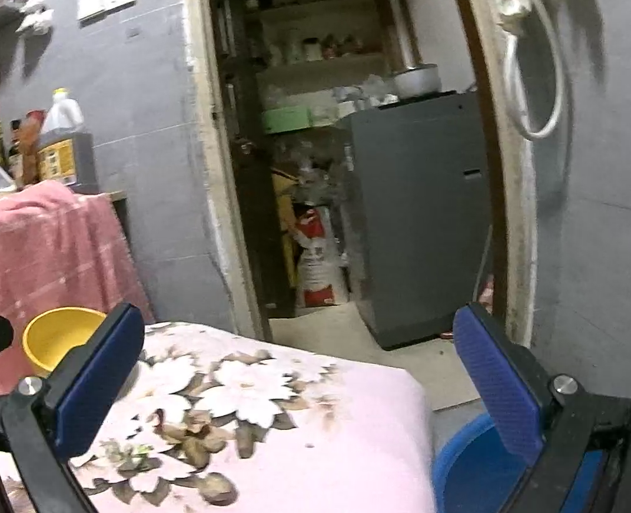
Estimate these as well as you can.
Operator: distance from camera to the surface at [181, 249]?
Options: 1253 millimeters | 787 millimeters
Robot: 787 millimeters
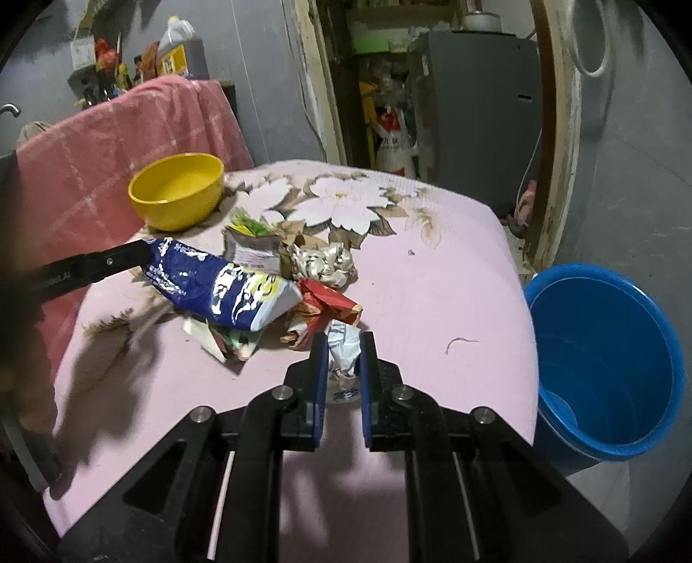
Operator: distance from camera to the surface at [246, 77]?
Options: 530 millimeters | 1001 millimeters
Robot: 530 millimeters
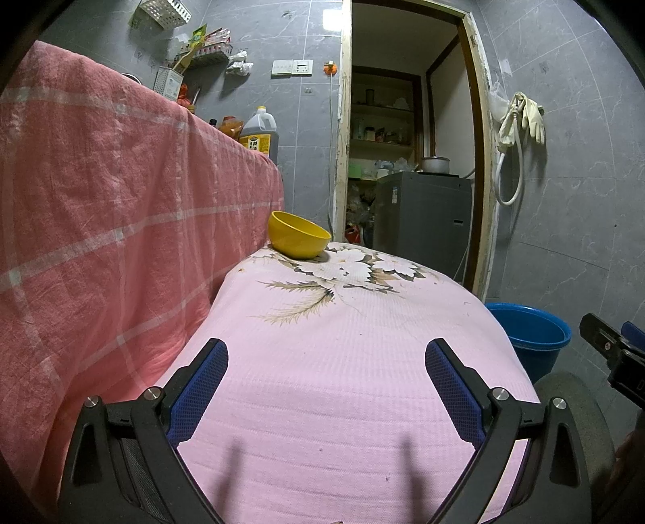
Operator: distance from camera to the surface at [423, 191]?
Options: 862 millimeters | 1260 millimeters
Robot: 1260 millimeters
